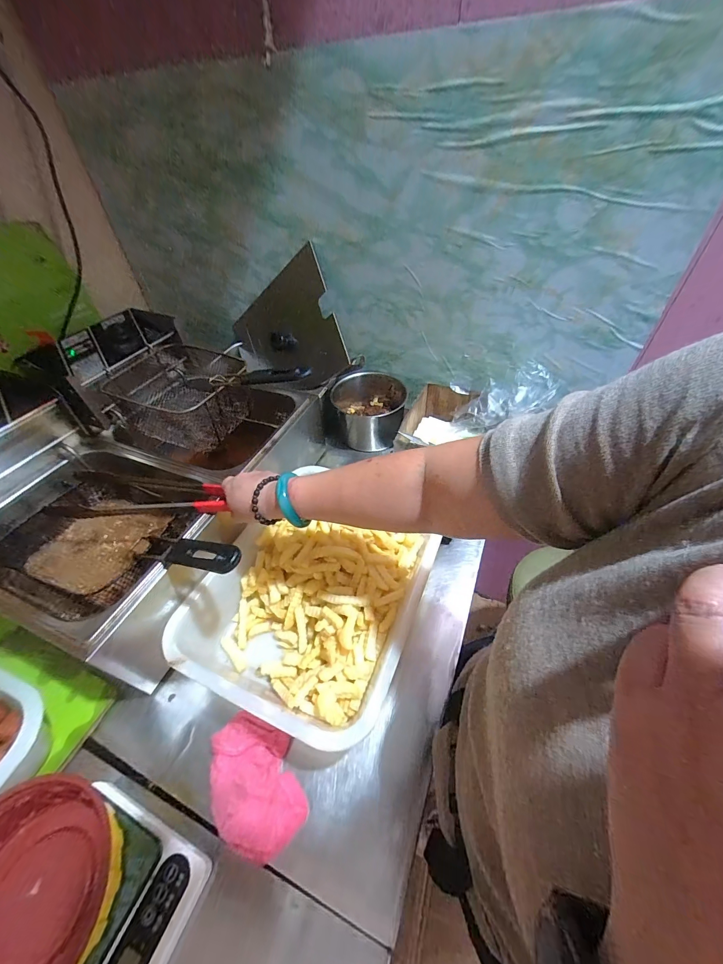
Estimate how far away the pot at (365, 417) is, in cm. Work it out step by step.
Edges: (323, 412), (404, 412)
Real size ≈ 19.8 cm
Size in pixels = 404 − 323 = 81 px
Focal length ≈ 350 px
Depth = focal length × real size ÷ size in pixels = 350 × 19.8 ÷ 81 = 85.6 cm
